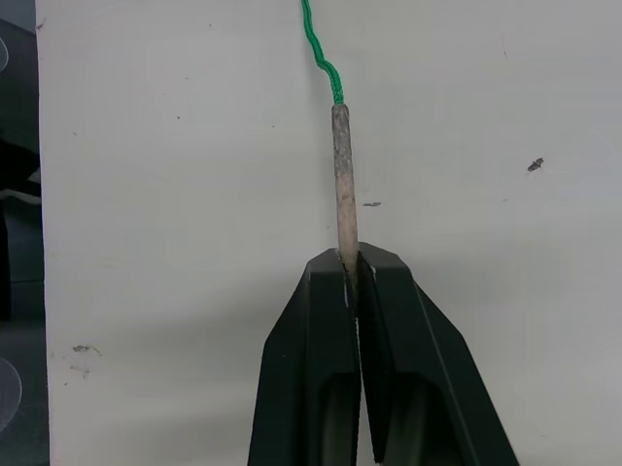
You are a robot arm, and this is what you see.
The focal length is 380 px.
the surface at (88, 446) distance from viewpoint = 10.2 centimeters
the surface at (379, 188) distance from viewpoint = 12.6 centimeters
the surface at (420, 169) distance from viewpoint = 12.9 centimeters
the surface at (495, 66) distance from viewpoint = 14.3 centimeters
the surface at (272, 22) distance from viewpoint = 14.0 centimeters
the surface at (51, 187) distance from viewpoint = 12.0 centimeters
